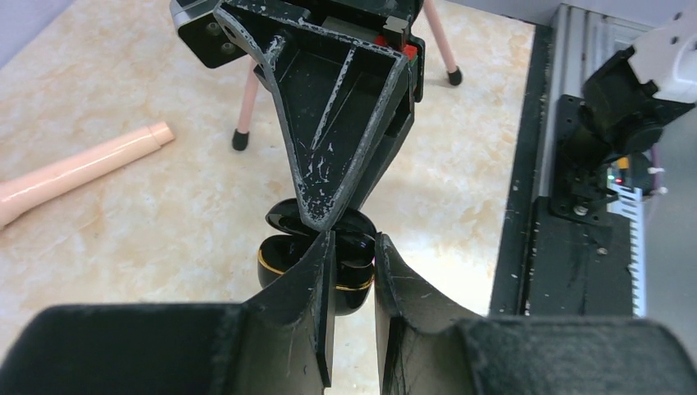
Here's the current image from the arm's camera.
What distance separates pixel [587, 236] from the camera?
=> 42.1 centimetres.
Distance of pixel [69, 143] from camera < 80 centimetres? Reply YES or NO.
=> YES.
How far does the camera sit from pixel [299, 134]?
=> 16.0 centimetres.
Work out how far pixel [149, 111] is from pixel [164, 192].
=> 12.9 centimetres.
